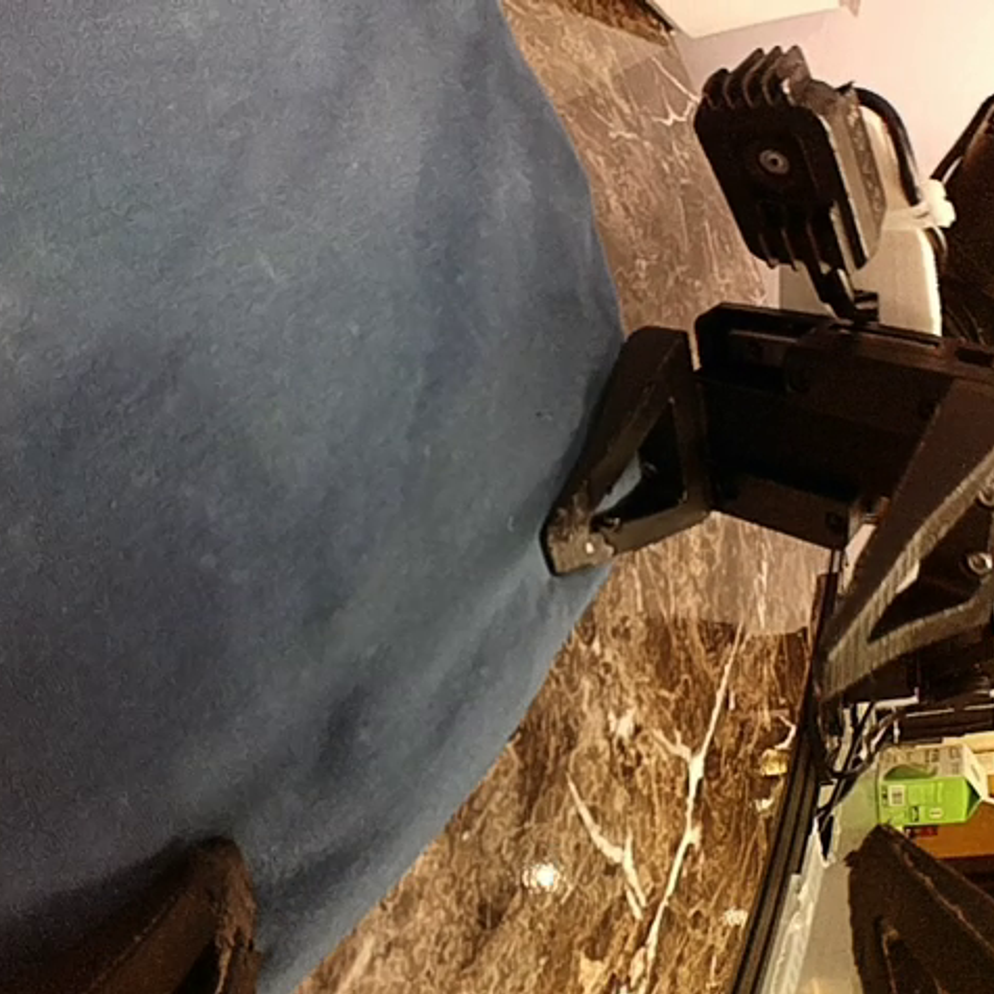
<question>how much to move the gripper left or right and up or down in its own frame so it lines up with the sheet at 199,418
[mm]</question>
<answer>Move the gripper 52 mm to the left and 59 mm up.</answer>
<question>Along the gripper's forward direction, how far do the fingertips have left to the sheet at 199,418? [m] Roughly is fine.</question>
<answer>Close to 0.03 m.</answer>
